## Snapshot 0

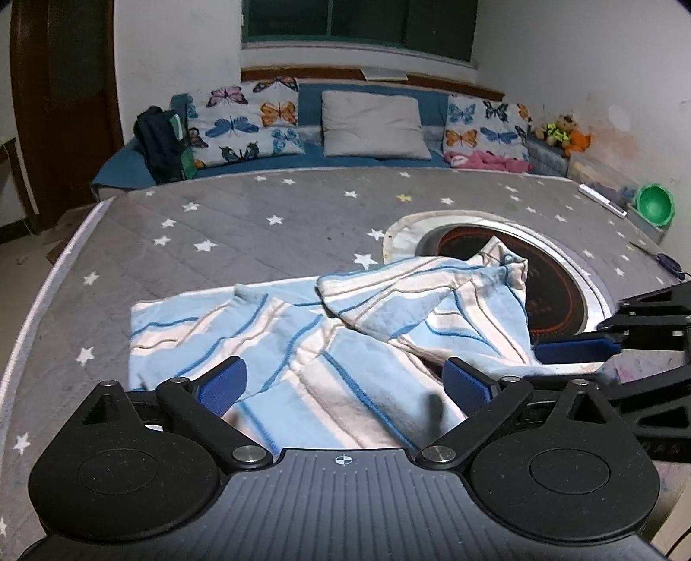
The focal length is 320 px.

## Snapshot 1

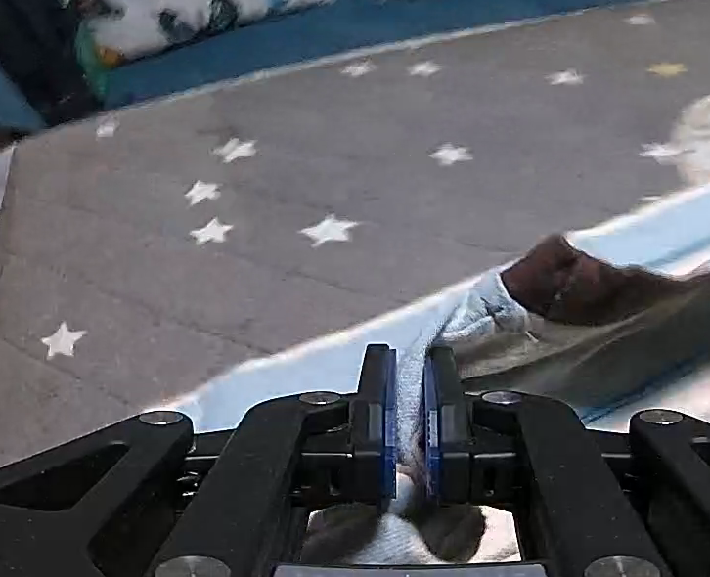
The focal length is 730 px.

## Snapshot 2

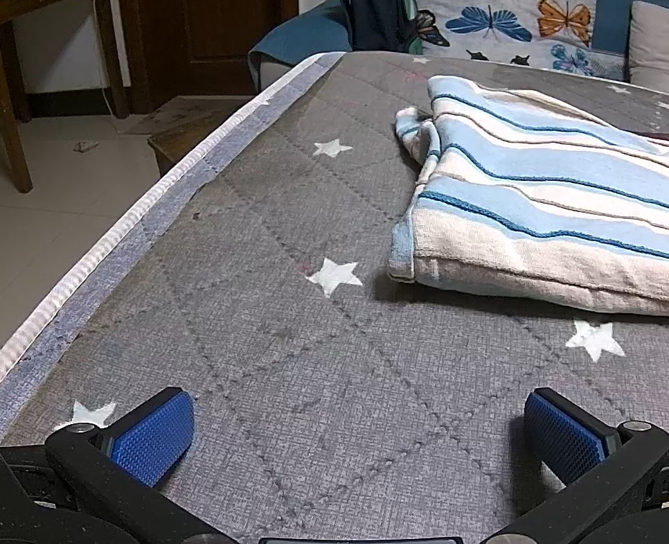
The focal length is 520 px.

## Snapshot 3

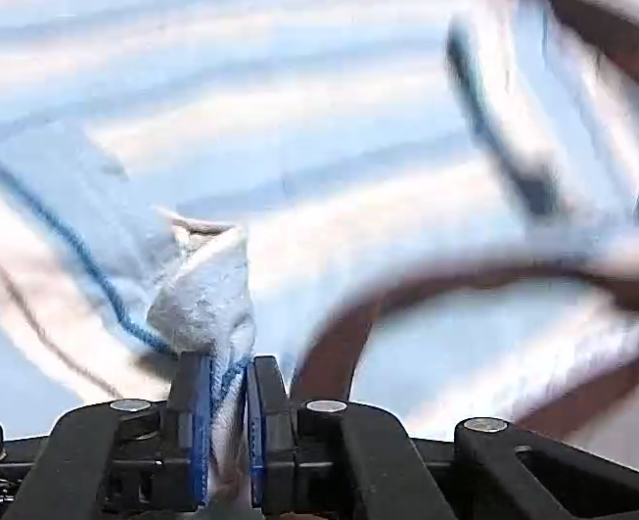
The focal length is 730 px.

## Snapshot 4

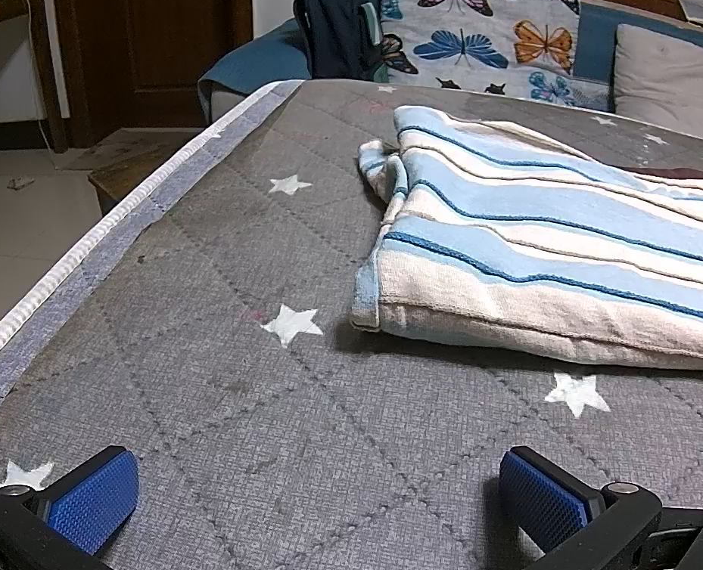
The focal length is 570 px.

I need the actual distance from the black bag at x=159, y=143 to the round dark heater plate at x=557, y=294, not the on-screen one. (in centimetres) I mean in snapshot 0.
I get 134.3 centimetres.
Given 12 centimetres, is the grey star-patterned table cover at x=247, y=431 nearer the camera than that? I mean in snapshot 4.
no
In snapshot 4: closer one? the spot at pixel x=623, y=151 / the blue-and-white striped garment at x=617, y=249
Going with the blue-and-white striped garment at x=617, y=249.
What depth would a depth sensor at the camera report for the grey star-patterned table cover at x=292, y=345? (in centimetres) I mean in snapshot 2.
Close to 18.8 centimetres.
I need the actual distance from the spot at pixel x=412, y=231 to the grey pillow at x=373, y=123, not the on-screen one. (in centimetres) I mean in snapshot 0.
I get 150.3 centimetres.
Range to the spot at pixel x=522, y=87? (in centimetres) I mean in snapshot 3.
About 33.7 centimetres from the camera.
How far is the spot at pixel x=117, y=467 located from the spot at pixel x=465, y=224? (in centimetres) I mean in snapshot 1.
33.0 centimetres
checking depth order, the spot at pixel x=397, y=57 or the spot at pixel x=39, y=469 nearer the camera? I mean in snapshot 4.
It looks like the spot at pixel x=39, y=469 is nearer.
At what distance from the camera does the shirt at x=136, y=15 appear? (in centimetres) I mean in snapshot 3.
32.0 centimetres from the camera.
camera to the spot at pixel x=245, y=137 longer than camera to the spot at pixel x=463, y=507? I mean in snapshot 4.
yes
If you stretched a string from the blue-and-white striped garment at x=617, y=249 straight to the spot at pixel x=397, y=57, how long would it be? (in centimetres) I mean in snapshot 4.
Just about 144.9 centimetres.
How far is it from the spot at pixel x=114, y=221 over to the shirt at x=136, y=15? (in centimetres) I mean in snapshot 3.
~14.2 centimetres
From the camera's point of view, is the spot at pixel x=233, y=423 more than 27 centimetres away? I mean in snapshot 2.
no
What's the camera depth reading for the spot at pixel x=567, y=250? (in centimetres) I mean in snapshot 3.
Around 26.1 centimetres.
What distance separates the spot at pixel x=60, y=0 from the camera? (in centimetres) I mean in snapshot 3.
That's 31.9 centimetres.
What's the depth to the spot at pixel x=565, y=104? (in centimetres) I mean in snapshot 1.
The depth is 49.0 centimetres.
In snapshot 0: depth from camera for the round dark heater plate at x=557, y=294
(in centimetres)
About 32.9 centimetres.
